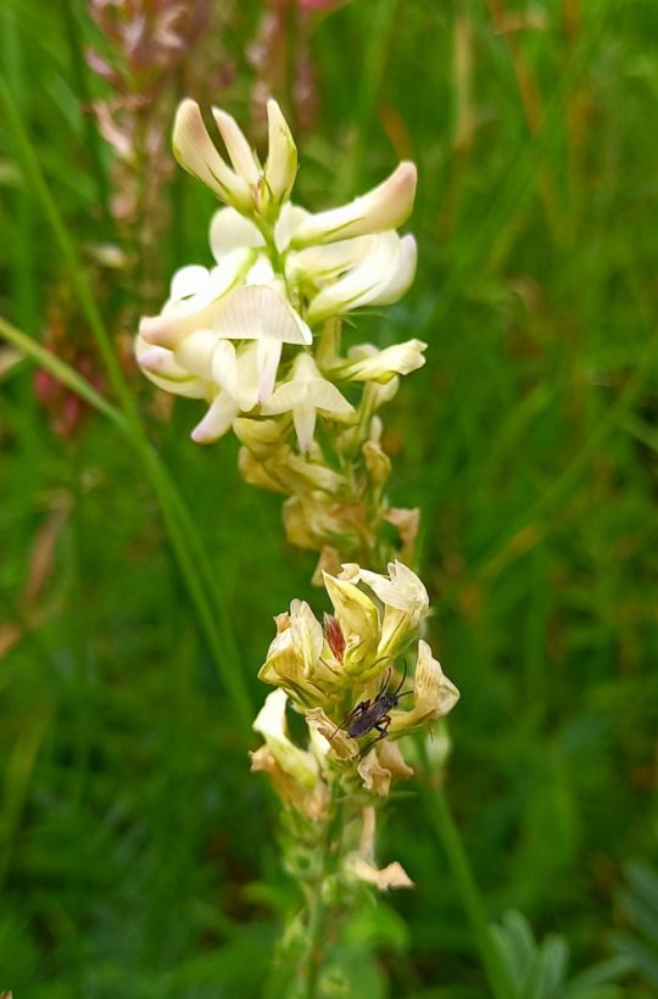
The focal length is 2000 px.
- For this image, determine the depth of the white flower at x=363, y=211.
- roughly 0.16 m
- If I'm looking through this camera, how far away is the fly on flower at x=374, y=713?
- roughly 0.15 m
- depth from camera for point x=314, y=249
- roughly 0.17 m
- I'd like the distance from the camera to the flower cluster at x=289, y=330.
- roughly 0.16 m
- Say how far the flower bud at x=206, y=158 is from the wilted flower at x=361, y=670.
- roughly 0.04 m
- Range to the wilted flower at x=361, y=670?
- roughly 0.15 m
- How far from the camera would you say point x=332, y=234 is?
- roughly 0.17 m
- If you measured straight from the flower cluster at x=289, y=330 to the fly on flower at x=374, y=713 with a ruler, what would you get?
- roughly 0.03 m
